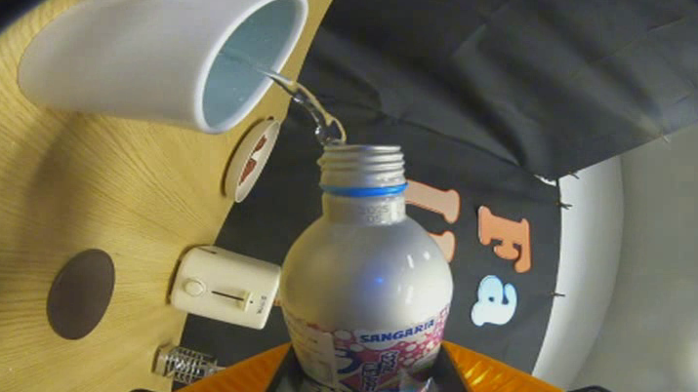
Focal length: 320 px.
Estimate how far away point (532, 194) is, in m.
1.105
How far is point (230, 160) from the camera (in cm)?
50.7
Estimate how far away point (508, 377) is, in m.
0.102
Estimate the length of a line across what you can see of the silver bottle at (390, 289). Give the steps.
True span ~ 6.0 cm
Edge pixels: (281, 275), (450, 298)
Apparent span = sqrt((450 - 281)**2 + (298 - 275)**2) = 171 px
